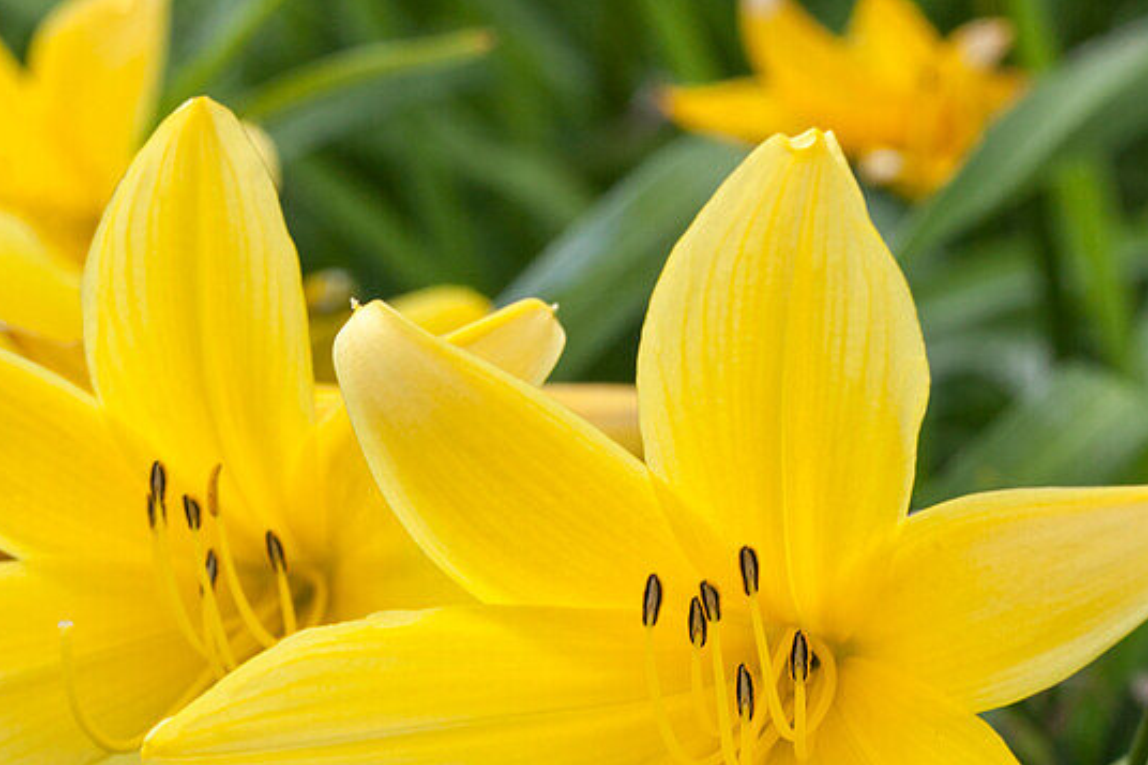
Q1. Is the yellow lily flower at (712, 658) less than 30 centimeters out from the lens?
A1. yes

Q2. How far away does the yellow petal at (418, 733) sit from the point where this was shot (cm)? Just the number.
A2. 22.2

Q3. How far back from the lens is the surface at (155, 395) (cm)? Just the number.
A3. 24.0

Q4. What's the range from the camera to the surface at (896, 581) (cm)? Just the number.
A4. 22.4

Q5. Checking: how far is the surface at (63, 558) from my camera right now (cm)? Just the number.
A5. 24.8

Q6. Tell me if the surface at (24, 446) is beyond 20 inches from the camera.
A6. no

